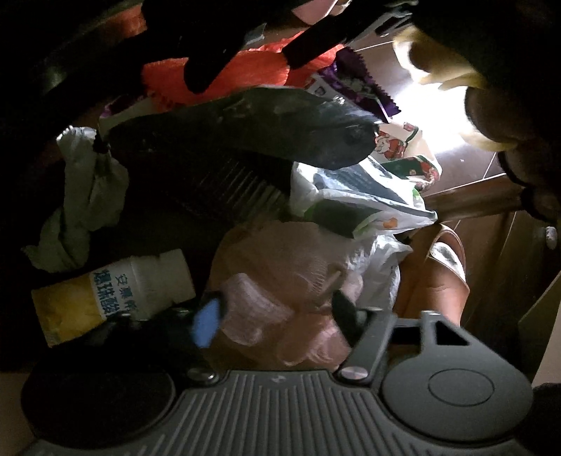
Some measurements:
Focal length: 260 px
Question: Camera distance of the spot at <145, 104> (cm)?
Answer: 11.7cm

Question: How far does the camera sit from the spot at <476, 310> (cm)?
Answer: 34.1cm

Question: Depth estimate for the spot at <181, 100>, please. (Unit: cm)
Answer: 11.6cm

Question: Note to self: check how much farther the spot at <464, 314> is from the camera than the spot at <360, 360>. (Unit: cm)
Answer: 26.4cm

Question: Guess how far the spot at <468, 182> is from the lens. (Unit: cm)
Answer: 33.8cm

